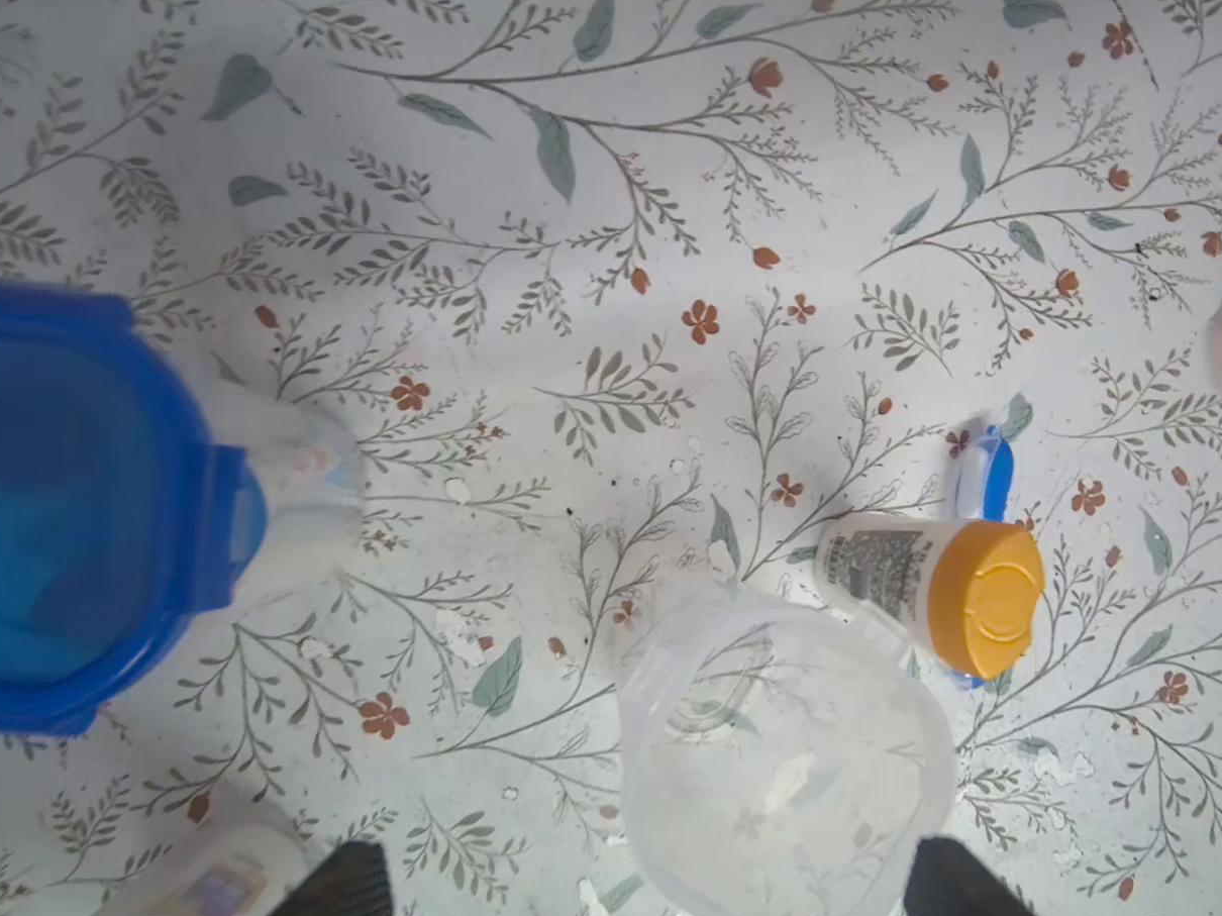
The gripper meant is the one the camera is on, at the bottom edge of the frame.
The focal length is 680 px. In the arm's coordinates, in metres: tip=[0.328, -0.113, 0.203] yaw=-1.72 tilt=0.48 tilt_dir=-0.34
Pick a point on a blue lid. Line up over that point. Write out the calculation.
Blue lid: at (2, 514)
Where the gripper would land: (621, 623)
Gap right in the image ≈ -0.130 m
Gap up in the image ≈ 0.047 m
Image right, in the arm's axes = (cos(yaw), sin(yaw)) = (cos(-1.72), sin(-1.72)) = (-0.149, -0.989)
Image up, in the arm's axes = (-sin(yaw), cos(yaw)) = (0.989, -0.149)
Move = gap right × image right + gap up × image up = -0.130 × (-0.149, -0.989) + 0.047 × (0.989, -0.149) = (0.066, 0.122) m
Target = tip + move = (0.328, -0.113) + (0.066, 0.122) = (0.394, 0.009) m
Length of the move = √(0.066² + 0.122²) = 0.139 m
Lined up before the move (within 0.02 m)? 0.139 ≥ 0.02, so no
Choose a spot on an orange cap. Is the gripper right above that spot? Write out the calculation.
Orange cap: at (986, 590)
Where the gripper would land: (621, 623)
Gap right in the image ≈ 0.099 m
Gap up in the image ≈ 0.025 m
Image right, in the arm's axes = (cos(yaw), sin(yaw)) = (cos(-1.72), sin(-1.72)) = (-0.149, -0.989)
Image up, in the arm's axes = (-sin(yaw), cos(yaw)) = (0.989, -0.149)
Move = gap right × image right + gap up × image up = 0.099 × (-0.149, -0.989) + 0.025 × (0.989, -0.149) = (0.010, -0.102) m
Target = tip + move = (0.328, -0.113) + (0.010, -0.102) = (0.338, -0.215) m
Length of the move = √(0.010² + (-0.102)²) = 0.102 m
Lined up (within 0.02 m)? 0.102 ≥ 0.02, so no
